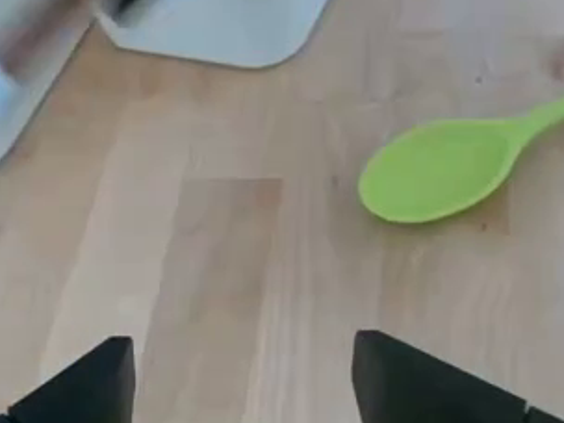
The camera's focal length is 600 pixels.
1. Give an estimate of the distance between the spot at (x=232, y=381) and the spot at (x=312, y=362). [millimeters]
31 mm
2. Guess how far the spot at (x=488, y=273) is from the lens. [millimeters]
240 mm
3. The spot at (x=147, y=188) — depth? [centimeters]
28.9 cm
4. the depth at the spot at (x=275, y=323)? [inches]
9.5 in
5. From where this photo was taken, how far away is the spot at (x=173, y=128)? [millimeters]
307 mm
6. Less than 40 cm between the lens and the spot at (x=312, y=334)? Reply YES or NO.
YES
